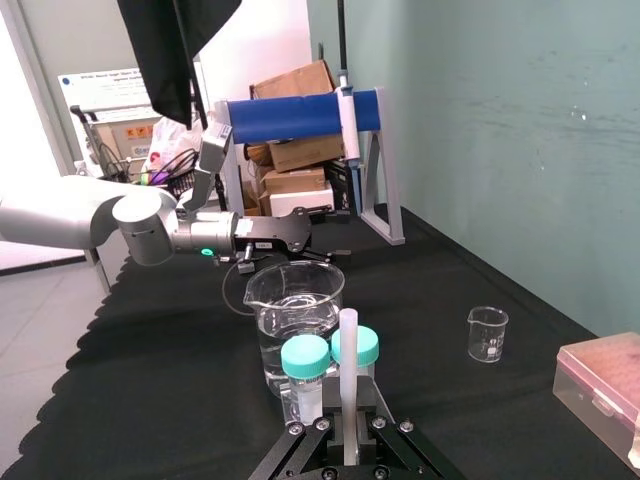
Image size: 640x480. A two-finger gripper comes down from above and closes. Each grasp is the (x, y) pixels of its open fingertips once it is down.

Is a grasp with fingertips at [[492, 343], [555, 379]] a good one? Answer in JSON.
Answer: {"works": false, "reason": "blocked"}

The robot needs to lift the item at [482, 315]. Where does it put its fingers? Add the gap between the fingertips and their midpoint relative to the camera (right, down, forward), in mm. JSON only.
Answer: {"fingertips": [[456, 333], [515, 343]], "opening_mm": 61, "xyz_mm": [179, 102, 436]}

